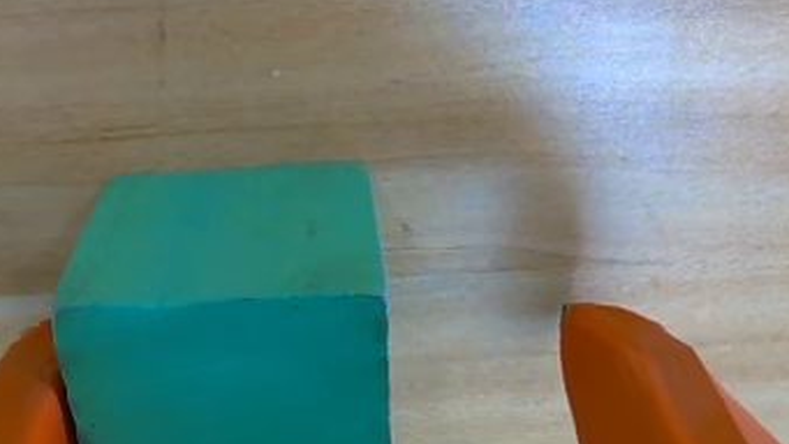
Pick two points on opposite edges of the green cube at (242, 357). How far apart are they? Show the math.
True span ≈ 4.0 cm
Edges: (60, 366), (388, 350)
Span in the image = √((388 − 60)² + (366 − 350)²) = 328 px
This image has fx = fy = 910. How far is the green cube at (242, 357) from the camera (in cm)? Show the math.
Depth = focal length × true span / span in the image = 910 × 4.0 / 328 = 11.1 cm
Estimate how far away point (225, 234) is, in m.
0.12
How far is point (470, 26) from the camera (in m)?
0.13
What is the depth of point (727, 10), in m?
0.13
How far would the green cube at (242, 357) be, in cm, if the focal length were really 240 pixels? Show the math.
Depth = focal length × true span / span in the image = 240 × 4.0 / 328 = 2.9 cm
